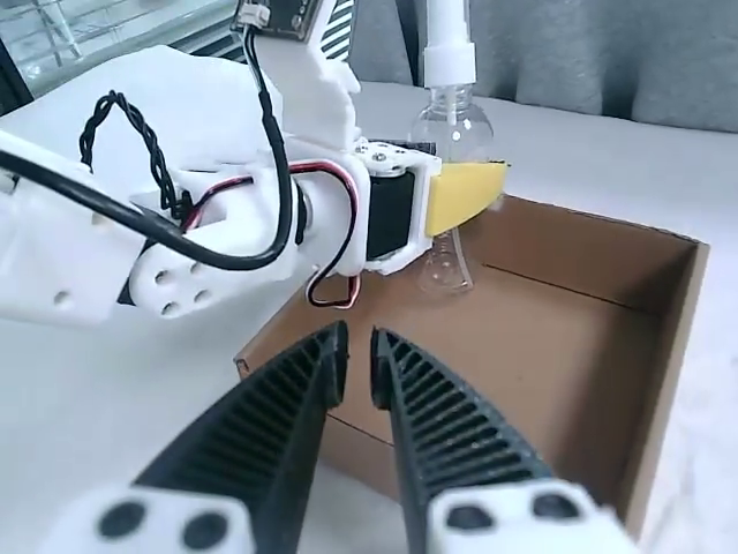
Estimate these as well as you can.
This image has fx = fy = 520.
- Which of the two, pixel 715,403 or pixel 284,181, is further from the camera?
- I'd go with pixel 715,403.
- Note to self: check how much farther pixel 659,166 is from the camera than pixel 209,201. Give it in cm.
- 26.5 cm farther.
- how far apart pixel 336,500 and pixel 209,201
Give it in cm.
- roughly 14.6 cm
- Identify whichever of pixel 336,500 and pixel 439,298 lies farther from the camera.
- That would be pixel 439,298.
